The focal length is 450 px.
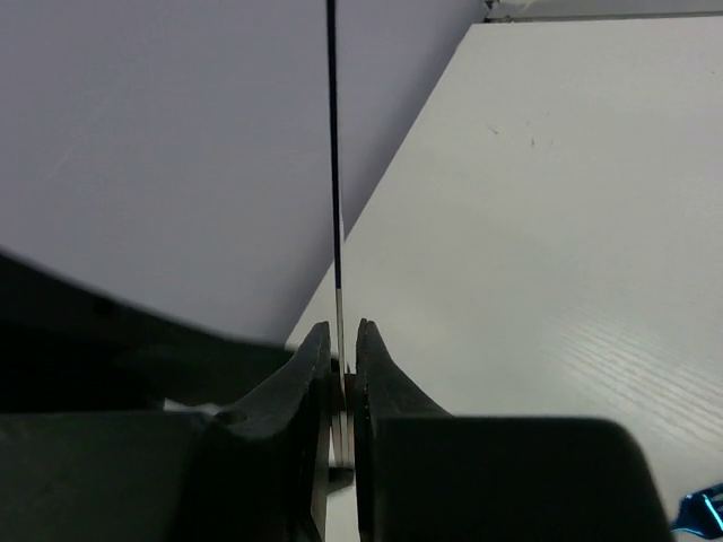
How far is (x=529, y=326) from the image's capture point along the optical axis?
0.37 m

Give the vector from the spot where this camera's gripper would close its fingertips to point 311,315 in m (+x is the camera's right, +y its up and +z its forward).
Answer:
(-0.062, -0.034, 0.424)

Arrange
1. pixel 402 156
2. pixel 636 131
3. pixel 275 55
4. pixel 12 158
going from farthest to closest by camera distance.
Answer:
pixel 402 156
pixel 275 55
pixel 12 158
pixel 636 131

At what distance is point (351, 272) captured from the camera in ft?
1.78

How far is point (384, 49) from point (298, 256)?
0.28 metres

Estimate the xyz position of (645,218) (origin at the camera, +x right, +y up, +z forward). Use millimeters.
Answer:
(214, 42, 336)

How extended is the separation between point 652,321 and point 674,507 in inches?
4.63

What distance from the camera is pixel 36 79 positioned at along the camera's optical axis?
37.6cm

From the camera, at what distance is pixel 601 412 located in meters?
0.31

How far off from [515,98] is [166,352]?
436 mm

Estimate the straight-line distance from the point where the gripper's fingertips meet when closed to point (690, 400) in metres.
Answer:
0.26

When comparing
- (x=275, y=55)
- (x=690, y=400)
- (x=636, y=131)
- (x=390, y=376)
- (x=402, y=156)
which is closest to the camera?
(x=390, y=376)

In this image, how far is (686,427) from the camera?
10.96 inches

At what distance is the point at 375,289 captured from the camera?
0.51 metres

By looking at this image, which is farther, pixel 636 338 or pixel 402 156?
pixel 402 156

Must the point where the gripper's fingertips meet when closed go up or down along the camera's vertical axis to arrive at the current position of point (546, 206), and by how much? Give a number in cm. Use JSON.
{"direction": "up", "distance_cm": 8.0}

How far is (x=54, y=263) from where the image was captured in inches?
17.47

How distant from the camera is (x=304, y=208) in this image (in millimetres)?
566

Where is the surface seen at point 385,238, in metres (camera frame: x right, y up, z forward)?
(0.026, 0.041, 0.523)

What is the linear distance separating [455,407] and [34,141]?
0.44 meters

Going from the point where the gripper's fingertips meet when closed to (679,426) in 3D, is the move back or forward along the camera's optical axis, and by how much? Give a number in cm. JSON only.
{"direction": "forward", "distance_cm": 13.2}

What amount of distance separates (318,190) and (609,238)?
341 mm

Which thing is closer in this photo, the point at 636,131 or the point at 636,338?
the point at 636,338

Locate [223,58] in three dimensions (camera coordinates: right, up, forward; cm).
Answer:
(-14.1, 21.6, 44.3)

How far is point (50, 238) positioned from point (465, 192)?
16.47 inches

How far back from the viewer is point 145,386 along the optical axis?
6.69 inches

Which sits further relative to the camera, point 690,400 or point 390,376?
point 690,400
